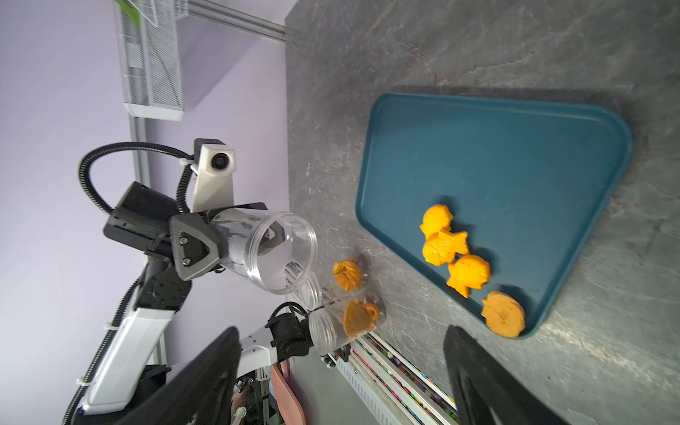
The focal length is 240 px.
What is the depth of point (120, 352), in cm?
31.6
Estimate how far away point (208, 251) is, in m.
0.234
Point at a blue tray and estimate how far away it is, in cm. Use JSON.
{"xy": [522, 165], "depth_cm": 23.9}
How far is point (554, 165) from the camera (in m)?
0.218
